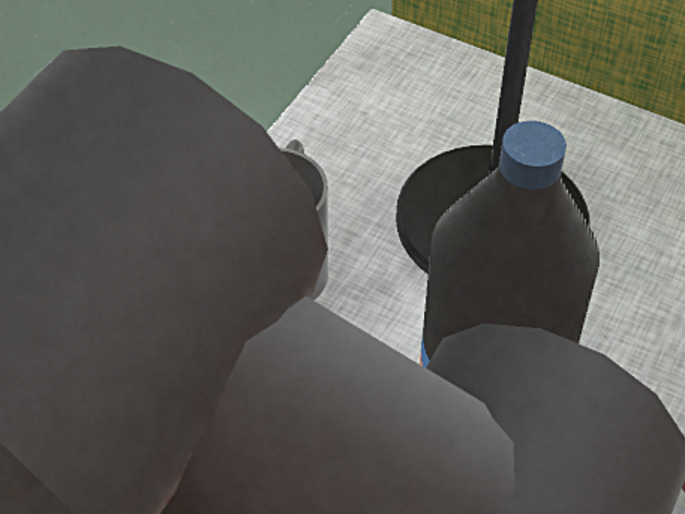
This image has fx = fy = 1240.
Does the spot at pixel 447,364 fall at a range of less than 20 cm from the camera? No
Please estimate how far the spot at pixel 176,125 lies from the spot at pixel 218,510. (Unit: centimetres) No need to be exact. 8
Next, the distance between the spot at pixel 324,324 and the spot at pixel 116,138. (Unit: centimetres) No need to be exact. 7
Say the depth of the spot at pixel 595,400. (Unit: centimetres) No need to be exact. 33
